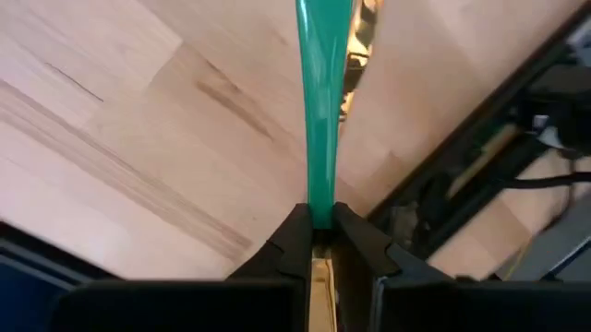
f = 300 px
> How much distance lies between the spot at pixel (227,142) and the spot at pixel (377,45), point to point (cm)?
Roughly 13.5 cm.
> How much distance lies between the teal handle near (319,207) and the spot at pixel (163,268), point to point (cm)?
Roughly 22.2 cm.
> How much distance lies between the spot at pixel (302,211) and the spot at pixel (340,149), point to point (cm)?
Roughly 16.8 cm.
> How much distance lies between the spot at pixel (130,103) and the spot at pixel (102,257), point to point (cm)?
Roughly 13.4 cm.
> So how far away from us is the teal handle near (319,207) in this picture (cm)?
Roughly 9.5 cm.
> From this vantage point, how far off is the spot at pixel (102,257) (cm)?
Roughly 24.8 cm.
